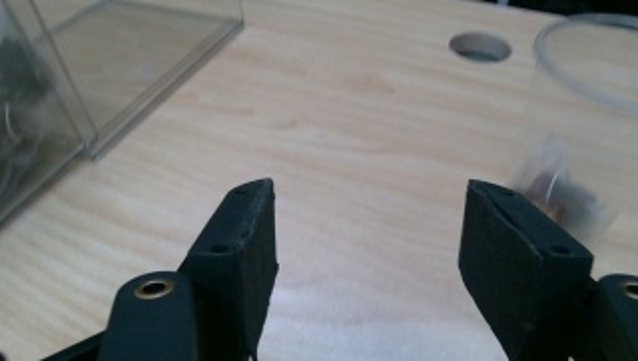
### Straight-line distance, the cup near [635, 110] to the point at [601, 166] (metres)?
about 0.030 metres

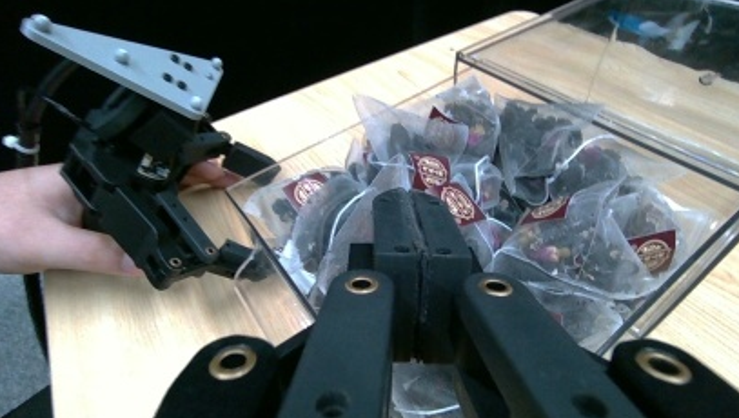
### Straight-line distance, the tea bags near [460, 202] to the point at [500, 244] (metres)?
about 0.024 metres

